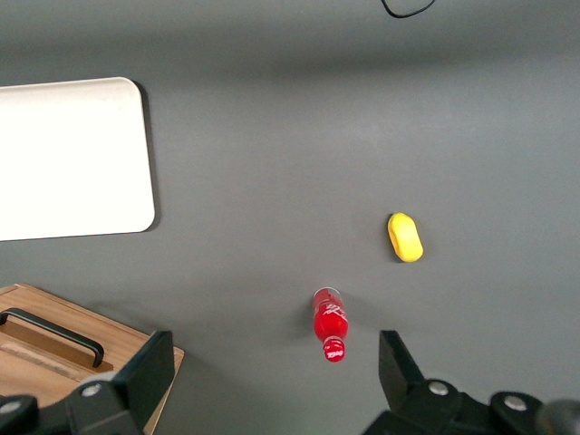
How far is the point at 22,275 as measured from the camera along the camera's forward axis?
637 mm

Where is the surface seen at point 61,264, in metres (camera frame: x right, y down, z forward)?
(-0.426, 0.084, 0.633)

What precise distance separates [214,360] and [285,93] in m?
0.501

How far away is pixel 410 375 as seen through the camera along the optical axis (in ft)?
0.344

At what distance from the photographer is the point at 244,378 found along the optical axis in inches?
25.87

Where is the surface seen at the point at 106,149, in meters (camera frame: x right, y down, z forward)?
(-0.327, -0.119, 0.604)

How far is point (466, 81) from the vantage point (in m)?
0.586

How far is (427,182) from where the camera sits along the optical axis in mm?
608

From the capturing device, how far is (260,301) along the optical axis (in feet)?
2.093

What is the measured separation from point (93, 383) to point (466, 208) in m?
0.631

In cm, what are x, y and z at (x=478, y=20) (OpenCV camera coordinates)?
(30.7, -32.8, 57.4)

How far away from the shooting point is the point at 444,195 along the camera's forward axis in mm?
610

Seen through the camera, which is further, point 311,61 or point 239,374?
point 239,374

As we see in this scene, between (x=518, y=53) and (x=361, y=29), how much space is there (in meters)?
0.267

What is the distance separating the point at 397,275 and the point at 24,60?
744 millimetres

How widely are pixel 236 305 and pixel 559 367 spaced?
2.010 feet

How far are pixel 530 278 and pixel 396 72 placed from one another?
0.439 meters

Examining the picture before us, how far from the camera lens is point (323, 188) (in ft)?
2.004

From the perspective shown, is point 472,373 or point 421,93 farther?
point 472,373

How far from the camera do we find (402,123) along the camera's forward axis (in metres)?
0.596
